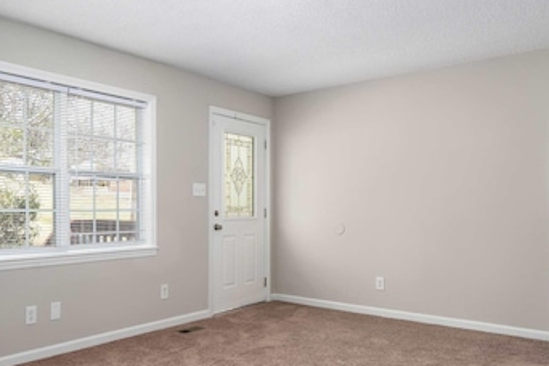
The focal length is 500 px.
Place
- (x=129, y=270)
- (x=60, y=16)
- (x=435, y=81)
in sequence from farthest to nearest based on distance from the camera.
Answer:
1. (x=435, y=81)
2. (x=129, y=270)
3. (x=60, y=16)

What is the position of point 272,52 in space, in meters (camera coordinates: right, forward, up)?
(-0.04, 4.52, 1.14)

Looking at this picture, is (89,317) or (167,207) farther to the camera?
(167,207)

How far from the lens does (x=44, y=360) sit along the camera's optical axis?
3558 mm

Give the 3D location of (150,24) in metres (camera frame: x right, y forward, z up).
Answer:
(-0.95, 3.80, 1.18)

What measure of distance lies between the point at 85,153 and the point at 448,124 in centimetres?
343

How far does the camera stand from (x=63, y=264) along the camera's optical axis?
150 inches

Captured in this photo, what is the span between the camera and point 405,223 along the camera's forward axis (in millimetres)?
5289

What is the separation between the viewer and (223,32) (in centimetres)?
402

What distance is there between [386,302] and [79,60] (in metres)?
3.81

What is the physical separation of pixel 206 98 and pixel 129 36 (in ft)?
4.49

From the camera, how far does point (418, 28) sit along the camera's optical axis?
4.02 m

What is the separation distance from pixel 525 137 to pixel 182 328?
3585 millimetres

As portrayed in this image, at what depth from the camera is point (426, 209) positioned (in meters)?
5.18

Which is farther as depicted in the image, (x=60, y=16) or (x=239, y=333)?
(x=239, y=333)

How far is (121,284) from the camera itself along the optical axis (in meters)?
4.26

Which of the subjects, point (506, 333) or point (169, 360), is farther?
point (506, 333)

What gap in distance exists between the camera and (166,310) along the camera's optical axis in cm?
469

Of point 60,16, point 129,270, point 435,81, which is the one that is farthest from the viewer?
point 435,81

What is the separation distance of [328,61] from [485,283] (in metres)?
2.55

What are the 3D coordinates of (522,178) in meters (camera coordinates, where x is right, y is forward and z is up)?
(2.20, 4.72, 0.02)

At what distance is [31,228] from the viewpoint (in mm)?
3697

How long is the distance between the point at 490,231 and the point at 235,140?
2.79m
